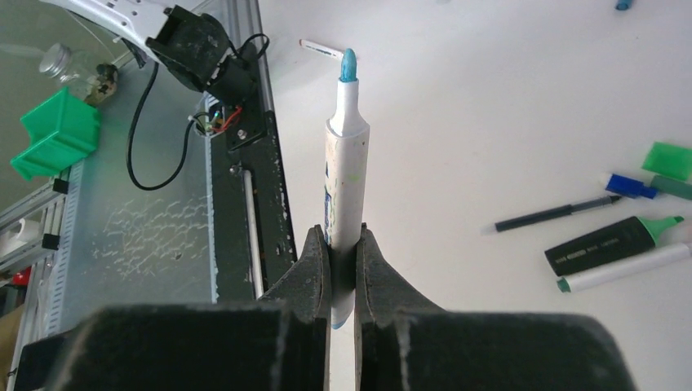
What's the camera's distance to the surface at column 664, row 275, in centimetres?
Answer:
26.9 centimetres
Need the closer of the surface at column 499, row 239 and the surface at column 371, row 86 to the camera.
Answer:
the surface at column 499, row 239
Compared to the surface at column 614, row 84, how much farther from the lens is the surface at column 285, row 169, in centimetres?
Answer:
14.6 centimetres
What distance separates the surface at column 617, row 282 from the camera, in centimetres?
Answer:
28.1 centimetres
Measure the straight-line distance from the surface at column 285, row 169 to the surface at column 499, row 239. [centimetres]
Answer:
28.2 centimetres
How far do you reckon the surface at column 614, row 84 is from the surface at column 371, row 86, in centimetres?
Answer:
25.9 centimetres
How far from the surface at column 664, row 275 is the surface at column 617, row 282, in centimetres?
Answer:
3.1 centimetres
